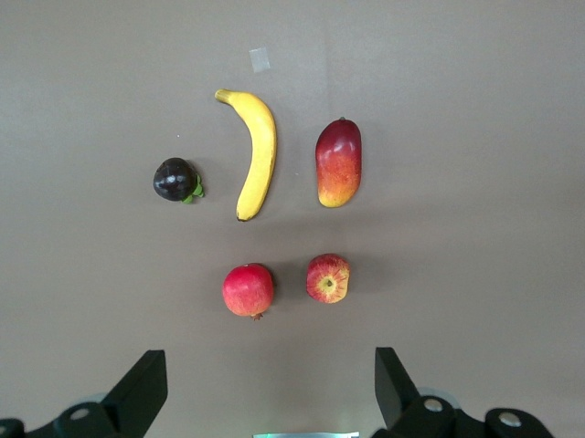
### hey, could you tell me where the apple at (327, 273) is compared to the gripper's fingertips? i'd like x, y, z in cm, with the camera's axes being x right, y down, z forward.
(5.6, 1.0, 34.2)

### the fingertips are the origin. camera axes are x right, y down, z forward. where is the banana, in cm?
(-5.1, -21.9, 32.1)

